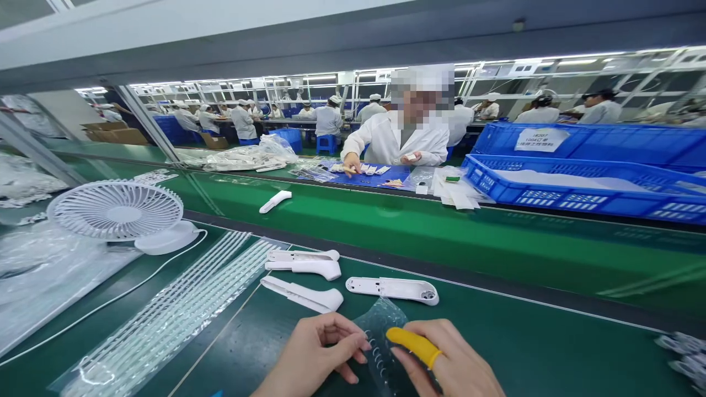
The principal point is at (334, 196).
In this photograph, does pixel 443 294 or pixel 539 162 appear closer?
pixel 443 294

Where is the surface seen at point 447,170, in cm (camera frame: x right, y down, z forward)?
(47.2, -14.7, 71.5)

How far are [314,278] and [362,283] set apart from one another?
90 millimetres

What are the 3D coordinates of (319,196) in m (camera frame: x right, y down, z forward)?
(-0.057, -0.003, 0.620)

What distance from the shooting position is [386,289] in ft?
0.937

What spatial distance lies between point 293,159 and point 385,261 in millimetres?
805

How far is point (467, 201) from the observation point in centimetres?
53.4

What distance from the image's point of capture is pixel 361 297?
0.932 ft

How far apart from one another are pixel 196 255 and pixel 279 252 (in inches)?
7.62

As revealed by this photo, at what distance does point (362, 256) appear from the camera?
0.360 metres

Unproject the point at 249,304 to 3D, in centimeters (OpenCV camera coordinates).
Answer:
(-14.1, 23.5, 28.0)

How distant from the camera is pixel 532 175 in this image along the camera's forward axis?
0.741m

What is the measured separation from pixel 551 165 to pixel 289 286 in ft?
3.849

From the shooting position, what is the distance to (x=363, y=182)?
2.309ft

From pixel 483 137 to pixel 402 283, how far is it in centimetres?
195.6

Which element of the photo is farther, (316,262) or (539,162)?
(539,162)

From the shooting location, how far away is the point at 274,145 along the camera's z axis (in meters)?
0.815

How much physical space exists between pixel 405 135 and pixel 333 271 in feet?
2.966

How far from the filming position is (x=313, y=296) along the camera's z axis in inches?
10.52

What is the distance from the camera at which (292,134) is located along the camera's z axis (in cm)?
313.1
